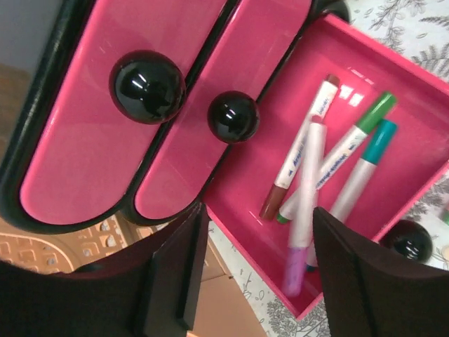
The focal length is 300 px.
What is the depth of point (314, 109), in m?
0.226
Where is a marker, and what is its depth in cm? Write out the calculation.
Location: (328, 88)
Endpoints: (264, 218), (335, 76)
Size in pixels = √((335 − 264)² + (218 − 76)²) = 159 px
Actual size ≈ 12.3 cm
Depth = focal length × actual size / size in pixels = 300 × 12.3 / 159 = 23.2 cm
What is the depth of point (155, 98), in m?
0.122
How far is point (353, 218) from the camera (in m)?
0.219
